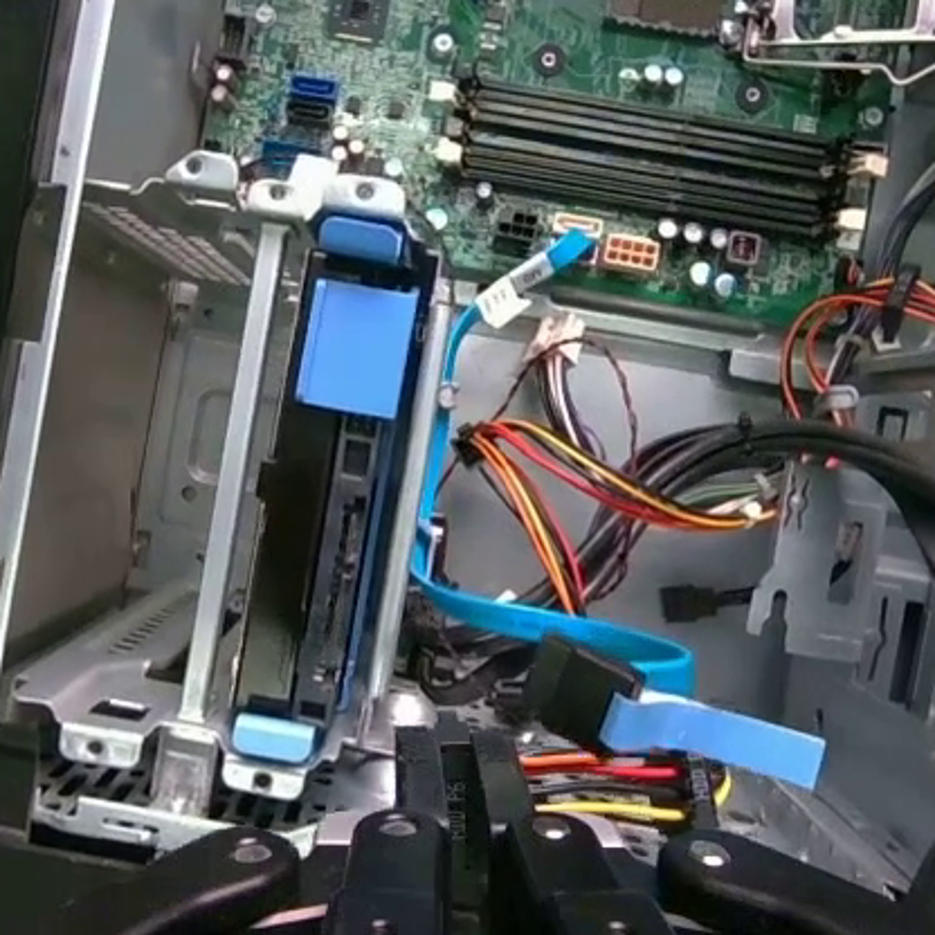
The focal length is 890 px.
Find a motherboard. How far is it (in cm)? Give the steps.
Position in the image: (515, 46)
Edge pixels: (220, 44), (889, 106)
Span in pixels = √((889 - 220)² + (106 - 44)²) = 672 px
Real span ≈ 24.8 cm
Depth = focal length × real span / span in pixels = 890 × 24.8 / 672 = 32.8 cm
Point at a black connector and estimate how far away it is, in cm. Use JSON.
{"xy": [574, 684], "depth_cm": 13.6}
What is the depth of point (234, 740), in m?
0.184
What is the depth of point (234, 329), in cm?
34.6
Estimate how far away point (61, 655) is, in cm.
22.5
